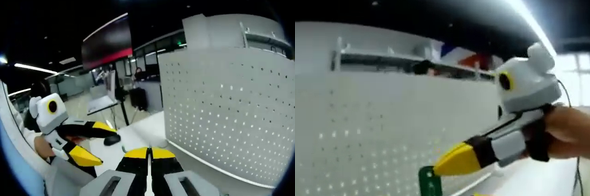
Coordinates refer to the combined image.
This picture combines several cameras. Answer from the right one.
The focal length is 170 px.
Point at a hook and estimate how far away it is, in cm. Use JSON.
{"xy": [430, 183], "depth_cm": 16.5}
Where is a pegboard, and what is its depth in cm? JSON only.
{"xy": [372, 147], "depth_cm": 33.3}
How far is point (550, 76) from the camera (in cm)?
15.6
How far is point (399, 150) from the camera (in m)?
0.376
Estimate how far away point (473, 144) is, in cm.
16.5
